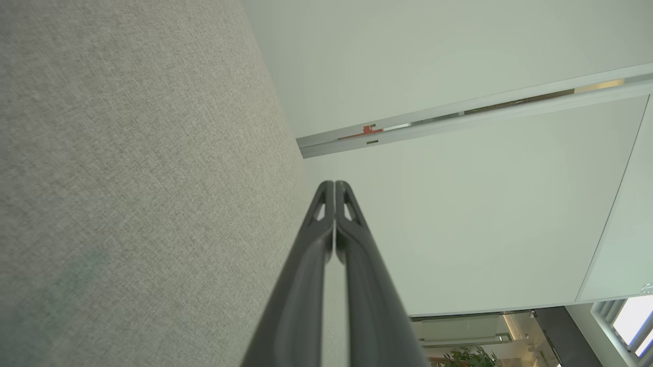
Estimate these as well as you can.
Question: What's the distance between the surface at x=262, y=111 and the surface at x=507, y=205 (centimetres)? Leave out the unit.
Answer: 85.6

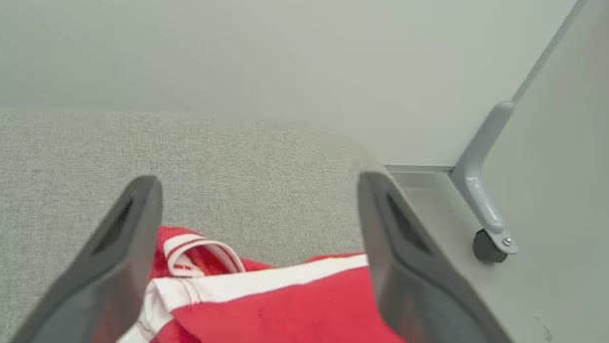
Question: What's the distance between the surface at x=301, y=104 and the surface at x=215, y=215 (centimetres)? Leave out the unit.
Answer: 50.1

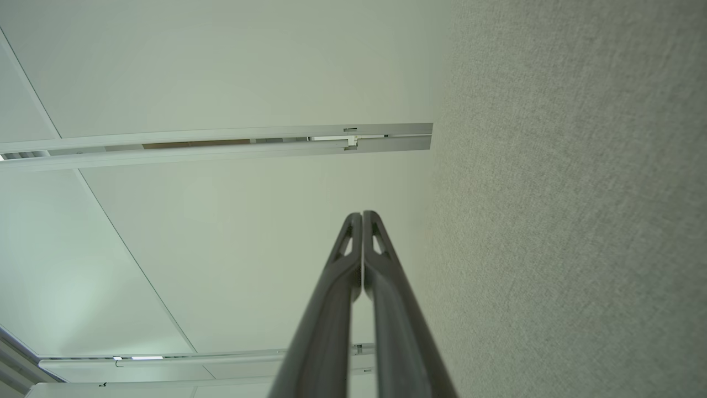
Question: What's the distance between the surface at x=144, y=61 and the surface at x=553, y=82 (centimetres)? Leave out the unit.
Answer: 79.3

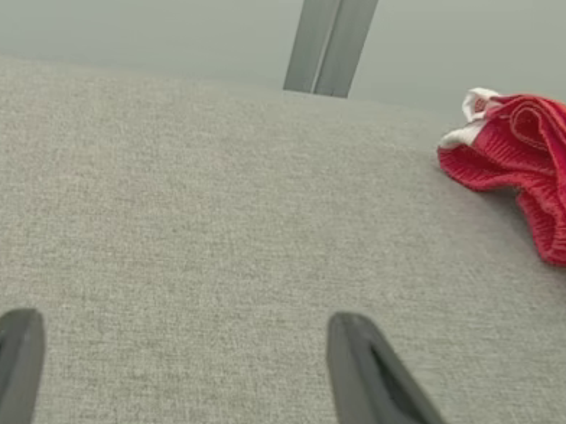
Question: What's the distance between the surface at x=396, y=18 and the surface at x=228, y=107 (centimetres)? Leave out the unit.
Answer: 42.2

